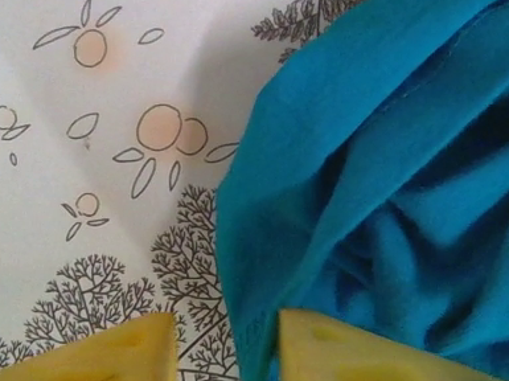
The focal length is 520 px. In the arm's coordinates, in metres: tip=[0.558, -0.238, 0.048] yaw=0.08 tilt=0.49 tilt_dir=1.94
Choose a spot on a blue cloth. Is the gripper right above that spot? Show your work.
Blue cloth: at (429, 189)
Spot straight below the gripper: (231, 325)
Offset right in the picture ≈ 0.035 m
Offset up in the picture ≈ 0.026 m
Picture right, in the arm's axes = (cos(yaw), sin(yaw)) = (cos(0.08), sin(0.08)) = (0.997, 0.080)
Picture up, in the arm's axes = (-sin(yaw), cos(yaw)) = (-0.080, 0.997)
Move = offset right * picture right + offset up * picture up = 0.035 * (0.997, 0.080) + 0.026 * (-0.080, 0.997) = (0.033, 0.029) m
Target = tip + move = (0.558, -0.238) + (0.033, 0.029) = (0.591, -0.209) m
Length of the move = sqrt(0.033^2 + 0.029^2) = 0.044 m
Lined up (within 0.02 m)? 0.044 >= 0.02, so no
